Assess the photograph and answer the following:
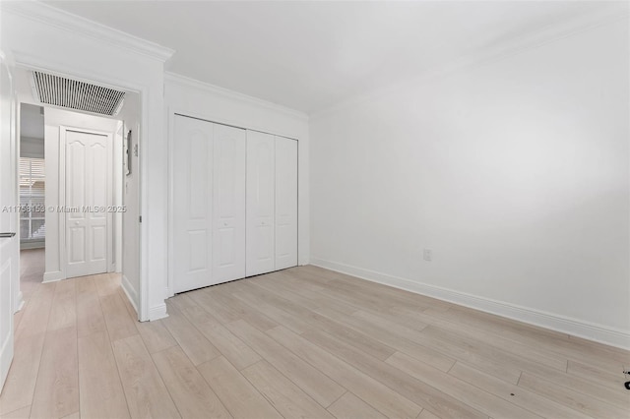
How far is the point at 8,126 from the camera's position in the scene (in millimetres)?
1686

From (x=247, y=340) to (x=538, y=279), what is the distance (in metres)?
2.61

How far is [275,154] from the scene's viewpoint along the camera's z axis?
4.07 meters

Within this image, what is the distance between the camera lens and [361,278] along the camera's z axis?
3.71 metres

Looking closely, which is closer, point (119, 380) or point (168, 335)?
point (119, 380)

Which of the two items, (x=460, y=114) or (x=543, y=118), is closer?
(x=543, y=118)

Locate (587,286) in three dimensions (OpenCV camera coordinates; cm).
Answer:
(223, 63, 212)

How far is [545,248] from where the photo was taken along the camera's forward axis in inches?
90.2

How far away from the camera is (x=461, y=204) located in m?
2.79

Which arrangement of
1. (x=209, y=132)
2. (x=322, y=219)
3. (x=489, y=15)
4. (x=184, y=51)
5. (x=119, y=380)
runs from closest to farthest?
(x=119, y=380) < (x=489, y=15) < (x=184, y=51) < (x=209, y=132) < (x=322, y=219)

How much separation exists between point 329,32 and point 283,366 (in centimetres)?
270

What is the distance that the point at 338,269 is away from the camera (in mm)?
4074

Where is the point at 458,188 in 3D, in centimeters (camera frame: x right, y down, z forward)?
(156, -23, 281)

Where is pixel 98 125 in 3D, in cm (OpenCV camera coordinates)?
(-334, -130, 399)

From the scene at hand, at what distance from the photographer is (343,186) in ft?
13.1

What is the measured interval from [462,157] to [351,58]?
5.16ft

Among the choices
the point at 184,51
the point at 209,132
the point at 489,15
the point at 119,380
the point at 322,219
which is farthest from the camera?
the point at 322,219

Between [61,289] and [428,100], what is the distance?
504 cm

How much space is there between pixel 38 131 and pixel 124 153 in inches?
179

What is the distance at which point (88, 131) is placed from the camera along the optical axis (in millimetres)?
3904

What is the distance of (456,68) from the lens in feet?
9.04

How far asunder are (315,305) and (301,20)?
2672mm

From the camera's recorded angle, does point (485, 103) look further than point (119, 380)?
Yes
